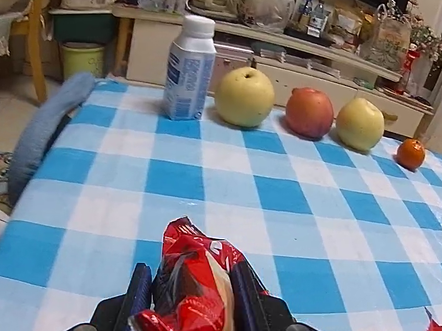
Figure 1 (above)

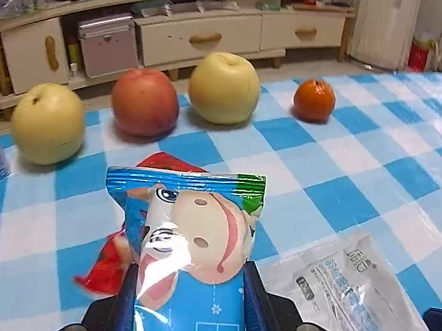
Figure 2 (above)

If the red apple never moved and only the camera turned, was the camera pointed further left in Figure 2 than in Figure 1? no
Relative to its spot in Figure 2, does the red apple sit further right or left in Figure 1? right
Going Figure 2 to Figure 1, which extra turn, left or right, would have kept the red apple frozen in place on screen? right
